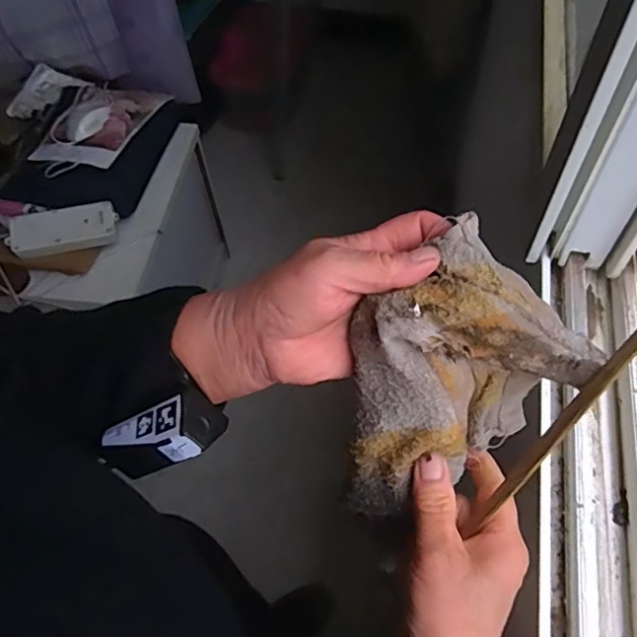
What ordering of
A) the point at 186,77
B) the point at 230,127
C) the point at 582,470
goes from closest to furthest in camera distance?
the point at 582,470
the point at 186,77
the point at 230,127

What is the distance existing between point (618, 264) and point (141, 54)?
1.437 metres

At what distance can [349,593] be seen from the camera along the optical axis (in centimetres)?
122.6

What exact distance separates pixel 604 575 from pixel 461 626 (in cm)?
13.8

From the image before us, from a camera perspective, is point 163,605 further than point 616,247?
No

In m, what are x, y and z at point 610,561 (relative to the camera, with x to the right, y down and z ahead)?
(0.188, 0.156, 0.352)

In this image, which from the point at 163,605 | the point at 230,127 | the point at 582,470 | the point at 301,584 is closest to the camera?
the point at 163,605

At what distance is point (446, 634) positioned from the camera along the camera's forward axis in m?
0.268

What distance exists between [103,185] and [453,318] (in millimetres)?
1009

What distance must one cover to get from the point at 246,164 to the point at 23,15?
80.9cm

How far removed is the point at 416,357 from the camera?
28.1 centimetres

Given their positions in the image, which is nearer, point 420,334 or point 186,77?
point 420,334

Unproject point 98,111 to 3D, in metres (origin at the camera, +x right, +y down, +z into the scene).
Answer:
(-0.440, -0.415, 1.199)

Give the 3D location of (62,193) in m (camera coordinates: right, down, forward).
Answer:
(-0.481, -0.235, 1.129)

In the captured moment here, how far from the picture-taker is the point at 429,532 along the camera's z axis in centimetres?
29.3

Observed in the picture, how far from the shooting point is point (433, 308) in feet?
0.913

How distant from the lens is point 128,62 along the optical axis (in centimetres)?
152.8

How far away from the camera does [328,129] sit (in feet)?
6.542

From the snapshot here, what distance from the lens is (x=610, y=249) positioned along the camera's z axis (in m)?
0.435

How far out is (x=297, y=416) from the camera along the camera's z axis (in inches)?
55.74

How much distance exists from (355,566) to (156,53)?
1364mm

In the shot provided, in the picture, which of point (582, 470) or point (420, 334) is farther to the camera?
point (582, 470)

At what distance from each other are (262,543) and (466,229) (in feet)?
3.891
